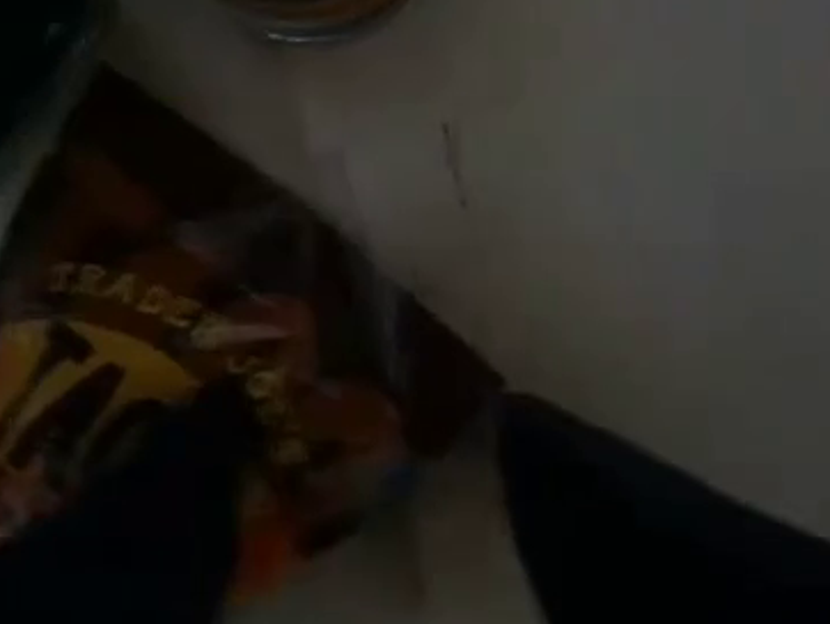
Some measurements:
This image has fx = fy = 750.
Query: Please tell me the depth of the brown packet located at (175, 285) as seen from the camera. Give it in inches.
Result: 3.8 inches
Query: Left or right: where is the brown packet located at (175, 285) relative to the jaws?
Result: Left
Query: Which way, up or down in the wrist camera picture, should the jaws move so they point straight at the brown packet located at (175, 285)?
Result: Up
